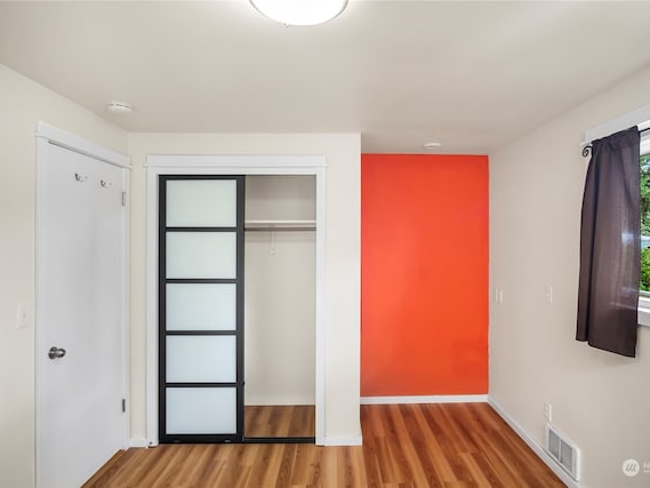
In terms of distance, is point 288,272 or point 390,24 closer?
point 390,24

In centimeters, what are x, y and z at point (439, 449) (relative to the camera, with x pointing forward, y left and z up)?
(280, -91, -164)

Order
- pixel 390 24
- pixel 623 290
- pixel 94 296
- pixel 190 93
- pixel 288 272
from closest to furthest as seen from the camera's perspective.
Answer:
pixel 390 24
pixel 623 290
pixel 190 93
pixel 94 296
pixel 288 272

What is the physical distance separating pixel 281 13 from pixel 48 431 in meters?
2.58

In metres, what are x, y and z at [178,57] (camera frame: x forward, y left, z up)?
(1.76, 0.70, 0.90)

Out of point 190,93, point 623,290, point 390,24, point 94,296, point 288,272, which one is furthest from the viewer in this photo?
point 288,272

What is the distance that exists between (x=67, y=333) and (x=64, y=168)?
1029mm

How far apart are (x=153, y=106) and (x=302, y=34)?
1348 millimetres

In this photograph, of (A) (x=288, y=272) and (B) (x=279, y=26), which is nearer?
(B) (x=279, y=26)

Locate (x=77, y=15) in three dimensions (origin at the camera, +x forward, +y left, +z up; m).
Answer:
(1.45, 0.97, 0.90)

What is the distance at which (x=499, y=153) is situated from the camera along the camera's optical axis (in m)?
3.43

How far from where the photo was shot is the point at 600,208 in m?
1.95

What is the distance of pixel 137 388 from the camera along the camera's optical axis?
2.99m

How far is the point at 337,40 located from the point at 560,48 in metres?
1.02

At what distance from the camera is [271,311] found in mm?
3743

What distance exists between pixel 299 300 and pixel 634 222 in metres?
2.79

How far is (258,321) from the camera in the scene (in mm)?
3757

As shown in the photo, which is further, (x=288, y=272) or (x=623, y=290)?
(x=288, y=272)

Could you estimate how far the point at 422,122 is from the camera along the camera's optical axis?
265 cm

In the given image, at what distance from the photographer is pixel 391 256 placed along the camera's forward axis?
370 centimetres

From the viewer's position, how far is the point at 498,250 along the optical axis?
11.4ft

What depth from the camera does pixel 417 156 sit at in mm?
3693

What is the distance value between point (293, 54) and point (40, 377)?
2.24 meters
